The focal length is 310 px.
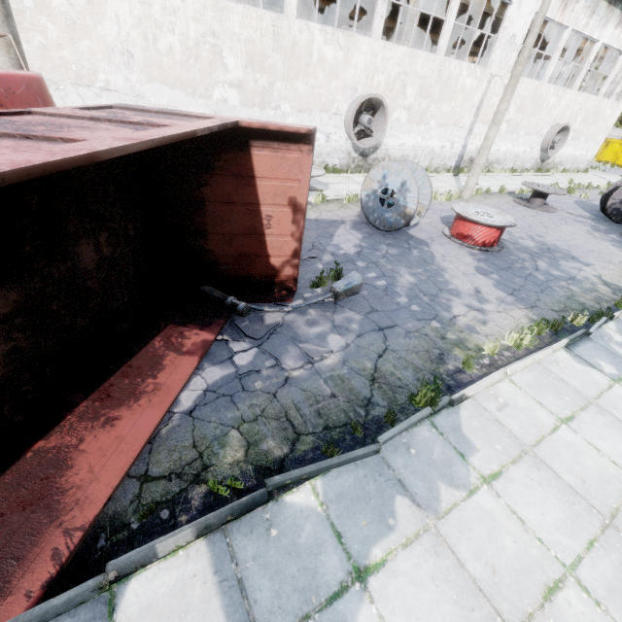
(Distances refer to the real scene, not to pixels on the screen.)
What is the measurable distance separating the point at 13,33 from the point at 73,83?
4.89 m

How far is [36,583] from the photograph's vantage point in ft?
8.43

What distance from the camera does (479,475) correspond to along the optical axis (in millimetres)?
3959

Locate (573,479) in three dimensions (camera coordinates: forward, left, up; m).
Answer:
(4.09, -3.45, -2.22)

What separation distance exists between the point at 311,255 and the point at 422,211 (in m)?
4.35

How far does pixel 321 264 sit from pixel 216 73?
898cm

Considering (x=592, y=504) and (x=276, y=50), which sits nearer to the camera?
(x=592, y=504)

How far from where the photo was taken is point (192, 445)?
149 inches

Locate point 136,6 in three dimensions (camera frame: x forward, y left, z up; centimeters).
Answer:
(936, 525, 917)

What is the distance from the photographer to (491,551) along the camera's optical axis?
129 inches

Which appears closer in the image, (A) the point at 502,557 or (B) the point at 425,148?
(A) the point at 502,557

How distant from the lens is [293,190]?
5281 millimetres

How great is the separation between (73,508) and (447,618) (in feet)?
12.0

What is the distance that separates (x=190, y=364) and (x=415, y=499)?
11.3 feet

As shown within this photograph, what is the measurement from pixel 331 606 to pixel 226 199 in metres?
5.29

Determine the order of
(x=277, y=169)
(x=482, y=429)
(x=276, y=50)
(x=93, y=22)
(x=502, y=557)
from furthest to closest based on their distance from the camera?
(x=276, y=50) → (x=93, y=22) → (x=277, y=169) → (x=482, y=429) → (x=502, y=557)

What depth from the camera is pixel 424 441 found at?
4.24 metres

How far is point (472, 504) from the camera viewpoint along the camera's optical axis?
3.65 metres

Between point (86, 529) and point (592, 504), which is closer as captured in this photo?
point (86, 529)

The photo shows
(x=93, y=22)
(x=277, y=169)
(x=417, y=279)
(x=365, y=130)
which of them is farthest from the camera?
(x=365, y=130)

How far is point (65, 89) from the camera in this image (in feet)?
31.6

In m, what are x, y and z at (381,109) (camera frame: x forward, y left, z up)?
(14.88, -3.37, 9.65)

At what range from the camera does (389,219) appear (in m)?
9.97
